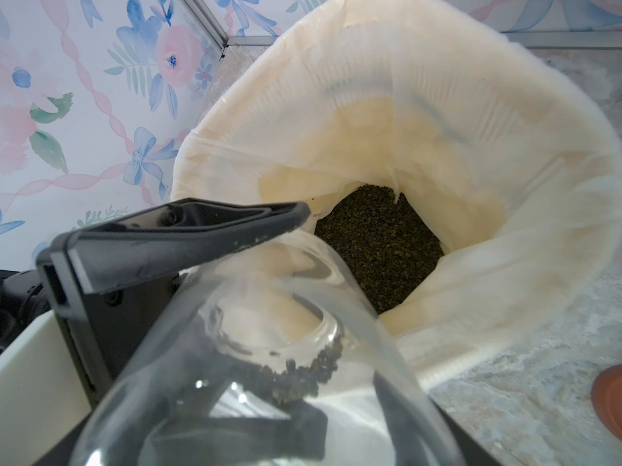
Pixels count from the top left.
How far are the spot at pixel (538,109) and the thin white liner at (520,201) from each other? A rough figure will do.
approximately 5 centimeters

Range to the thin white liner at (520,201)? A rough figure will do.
approximately 19 centimeters

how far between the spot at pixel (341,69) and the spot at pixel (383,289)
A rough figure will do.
approximately 28 centimeters

